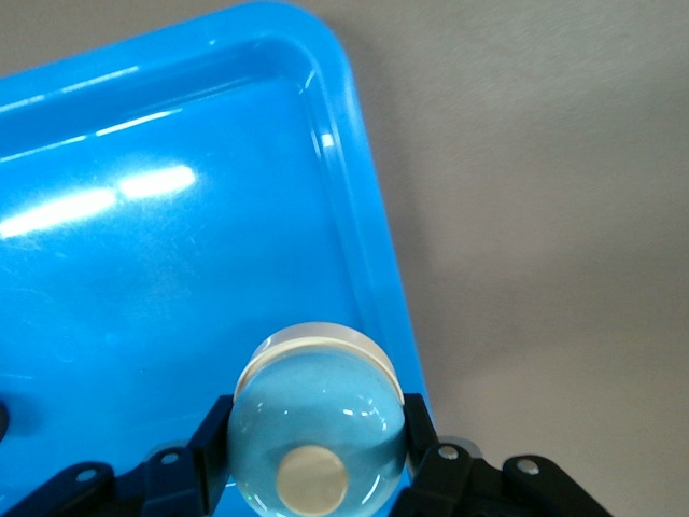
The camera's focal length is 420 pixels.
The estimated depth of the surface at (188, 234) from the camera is 22cm.
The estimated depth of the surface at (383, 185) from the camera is 21cm.
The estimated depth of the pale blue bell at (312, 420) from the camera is 12cm.
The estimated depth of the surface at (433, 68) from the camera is 19cm.
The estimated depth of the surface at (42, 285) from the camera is 23cm.
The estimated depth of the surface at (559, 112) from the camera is 20cm.
